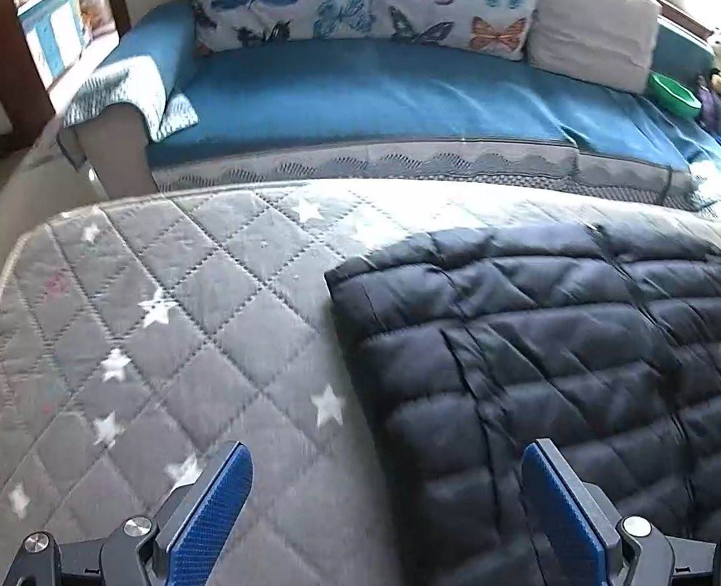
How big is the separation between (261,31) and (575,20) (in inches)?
47.74

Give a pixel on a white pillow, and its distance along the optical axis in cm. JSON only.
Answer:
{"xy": [590, 28], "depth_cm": 117.8}

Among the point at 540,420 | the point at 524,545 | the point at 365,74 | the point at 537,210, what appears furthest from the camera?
the point at 365,74

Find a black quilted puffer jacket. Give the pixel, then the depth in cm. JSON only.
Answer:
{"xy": [577, 371], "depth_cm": 24.4}

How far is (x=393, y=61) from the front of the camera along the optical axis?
1180 mm

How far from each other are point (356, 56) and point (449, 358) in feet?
4.177

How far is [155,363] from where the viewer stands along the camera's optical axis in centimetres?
27.2

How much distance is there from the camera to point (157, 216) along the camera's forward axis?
346mm

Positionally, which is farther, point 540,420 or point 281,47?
point 281,47

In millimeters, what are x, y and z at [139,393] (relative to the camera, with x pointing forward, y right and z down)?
(259, -166, 71)

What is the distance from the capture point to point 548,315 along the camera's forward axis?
267 millimetres

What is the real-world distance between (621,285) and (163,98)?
1164 millimetres

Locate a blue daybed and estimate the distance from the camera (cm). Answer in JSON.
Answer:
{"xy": [385, 88], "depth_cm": 107.3}

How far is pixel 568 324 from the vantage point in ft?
0.867

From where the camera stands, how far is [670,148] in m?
1.138

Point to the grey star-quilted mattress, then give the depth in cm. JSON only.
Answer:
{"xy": [158, 339], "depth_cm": 28.2}

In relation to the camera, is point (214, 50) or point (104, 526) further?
point (214, 50)

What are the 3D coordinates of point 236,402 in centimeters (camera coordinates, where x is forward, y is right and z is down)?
(26.1, -8.7, 7.4)

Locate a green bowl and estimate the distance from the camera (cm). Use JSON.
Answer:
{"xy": [671, 97], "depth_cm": 126.0}

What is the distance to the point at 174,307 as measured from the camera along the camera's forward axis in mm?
297

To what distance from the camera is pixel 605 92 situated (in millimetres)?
1295

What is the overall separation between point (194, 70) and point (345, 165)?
2.335ft
